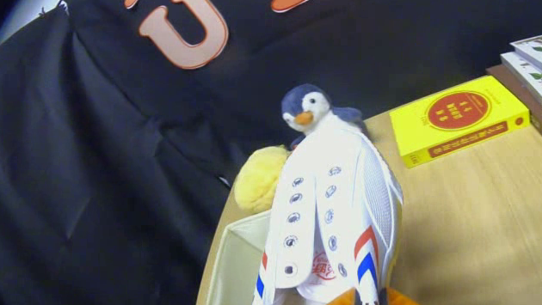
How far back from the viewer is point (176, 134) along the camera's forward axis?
1.11 metres

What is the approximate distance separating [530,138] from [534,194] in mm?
152

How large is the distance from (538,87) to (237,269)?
0.66 m

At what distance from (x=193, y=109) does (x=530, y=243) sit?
1.09 meters

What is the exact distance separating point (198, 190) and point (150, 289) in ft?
1.65

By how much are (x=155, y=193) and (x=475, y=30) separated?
1.24m

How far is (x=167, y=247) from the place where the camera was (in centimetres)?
102.6

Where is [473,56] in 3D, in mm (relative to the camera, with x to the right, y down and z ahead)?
(519, -327, 585)

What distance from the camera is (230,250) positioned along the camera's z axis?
417mm

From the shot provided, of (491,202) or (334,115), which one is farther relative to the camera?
(334,115)

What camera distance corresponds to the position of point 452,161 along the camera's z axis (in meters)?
0.45

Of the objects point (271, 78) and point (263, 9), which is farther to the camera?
point (271, 78)

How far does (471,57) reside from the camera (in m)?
0.59

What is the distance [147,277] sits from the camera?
0.90 m

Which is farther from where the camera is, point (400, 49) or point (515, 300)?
point (400, 49)

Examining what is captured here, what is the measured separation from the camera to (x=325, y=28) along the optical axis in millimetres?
695

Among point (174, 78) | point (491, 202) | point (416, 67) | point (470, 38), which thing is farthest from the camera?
point (174, 78)

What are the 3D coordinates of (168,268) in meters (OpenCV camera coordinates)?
(-0.446, 0.489, 0.984)

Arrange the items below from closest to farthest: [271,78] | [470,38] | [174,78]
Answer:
1. [470,38]
2. [271,78]
3. [174,78]

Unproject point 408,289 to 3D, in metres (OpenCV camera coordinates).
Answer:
(0.178, 0.224, 0.317)

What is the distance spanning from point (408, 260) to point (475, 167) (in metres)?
0.23

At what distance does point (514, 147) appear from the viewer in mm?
363

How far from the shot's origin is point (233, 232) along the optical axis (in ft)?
1.45
